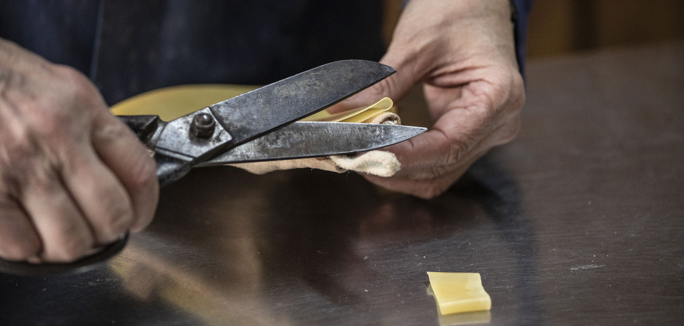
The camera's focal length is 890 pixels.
How long is the metal scissor blade at pixel x=317, y=142 in actual size? Answer in a sentence. The longest measurement of the metal scissor blade at pixel x=317, y=142 is around 0.118 meters.
How long is the yellow latex scrap in actual size? Answer in a sentence. The longest measurement of the yellow latex scrap is around 0.032 meters.
What is the distance between the camera and the yellow latex sheet? Answer in a sentence. From the look of it, the yellow latex sheet is 0.608 meters from the camera.
Need depth of the metal scissor blade at pixel x=317, y=142 from the camera. Answer in a sentence. From the lens, the metal scissor blade at pixel x=317, y=142 is about 0.457 meters away.
